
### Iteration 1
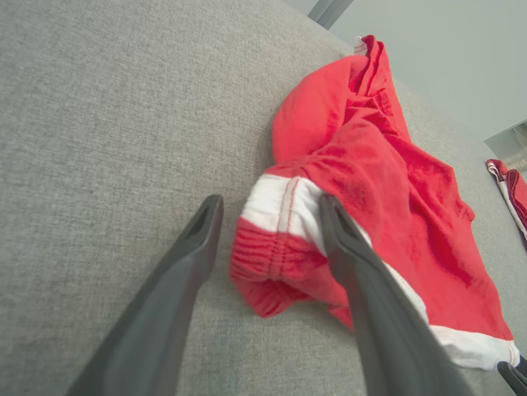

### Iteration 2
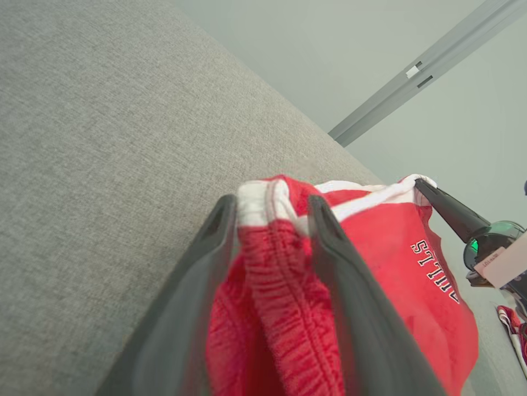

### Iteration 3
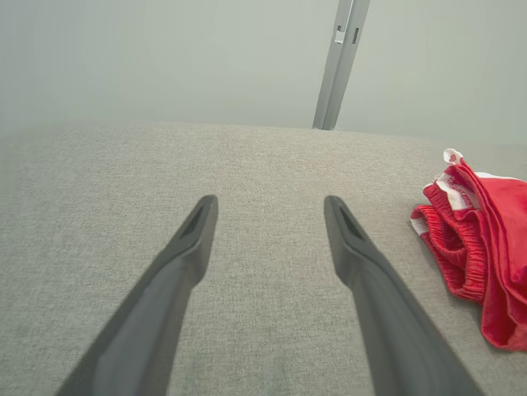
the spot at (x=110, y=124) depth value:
15.4 inches
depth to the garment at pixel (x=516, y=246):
7.5 inches
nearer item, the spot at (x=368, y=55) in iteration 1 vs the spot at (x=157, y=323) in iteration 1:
The spot at (x=157, y=323) in iteration 1
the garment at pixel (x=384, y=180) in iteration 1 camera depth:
4.8 inches
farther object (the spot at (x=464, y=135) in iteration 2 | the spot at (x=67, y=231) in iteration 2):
The spot at (x=464, y=135) in iteration 2
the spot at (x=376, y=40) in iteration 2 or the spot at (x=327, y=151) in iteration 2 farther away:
The spot at (x=376, y=40) in iteration 2
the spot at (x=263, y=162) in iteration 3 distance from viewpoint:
12.9 inches
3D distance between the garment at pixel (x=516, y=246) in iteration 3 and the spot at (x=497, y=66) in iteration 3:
33.2 inches
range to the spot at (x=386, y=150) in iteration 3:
15.7 inches
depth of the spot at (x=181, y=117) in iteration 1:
5.8 inches
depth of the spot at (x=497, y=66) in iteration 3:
28.9 inches
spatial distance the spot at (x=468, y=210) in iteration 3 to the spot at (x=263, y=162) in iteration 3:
8.2 inches
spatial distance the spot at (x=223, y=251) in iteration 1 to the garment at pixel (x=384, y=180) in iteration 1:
3.2 inches
